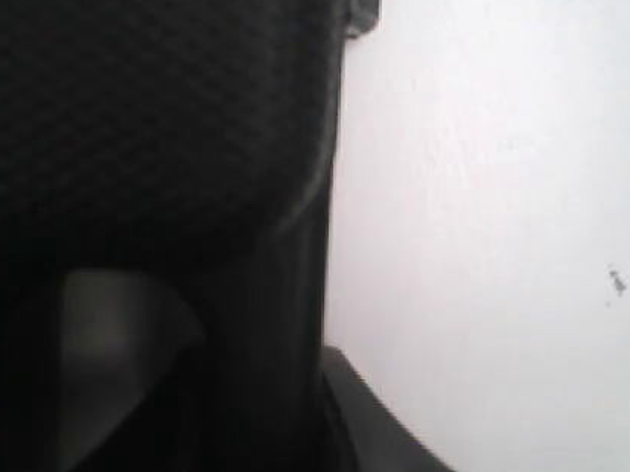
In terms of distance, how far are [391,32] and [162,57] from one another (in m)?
0.058

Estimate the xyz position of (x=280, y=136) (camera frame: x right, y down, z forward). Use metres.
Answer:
(-0.003, -0.010, 0.072)

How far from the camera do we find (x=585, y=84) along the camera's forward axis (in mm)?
122

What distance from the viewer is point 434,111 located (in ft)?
0.398

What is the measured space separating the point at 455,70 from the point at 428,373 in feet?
0.163

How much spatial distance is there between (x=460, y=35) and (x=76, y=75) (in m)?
0.070

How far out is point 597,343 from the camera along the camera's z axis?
12.9cm

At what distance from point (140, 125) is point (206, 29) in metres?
0.011

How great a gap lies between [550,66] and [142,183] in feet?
0.252

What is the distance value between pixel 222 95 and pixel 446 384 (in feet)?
0.249

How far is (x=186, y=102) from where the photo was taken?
0.229 ft

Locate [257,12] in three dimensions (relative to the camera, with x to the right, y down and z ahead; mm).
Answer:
(-5, -21, 70)

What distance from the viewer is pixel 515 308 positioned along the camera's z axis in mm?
127

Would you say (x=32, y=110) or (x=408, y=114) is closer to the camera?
(x=32, y=110)

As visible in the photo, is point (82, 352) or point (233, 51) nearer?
point (233, 51)

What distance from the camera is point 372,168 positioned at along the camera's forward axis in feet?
0.400

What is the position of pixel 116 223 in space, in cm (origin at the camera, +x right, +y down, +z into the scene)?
(-1.9, -0.1, 7.0)

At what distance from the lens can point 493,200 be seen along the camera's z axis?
0.407 feet

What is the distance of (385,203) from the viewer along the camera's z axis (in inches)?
4.84

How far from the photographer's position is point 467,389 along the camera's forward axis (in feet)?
0.423
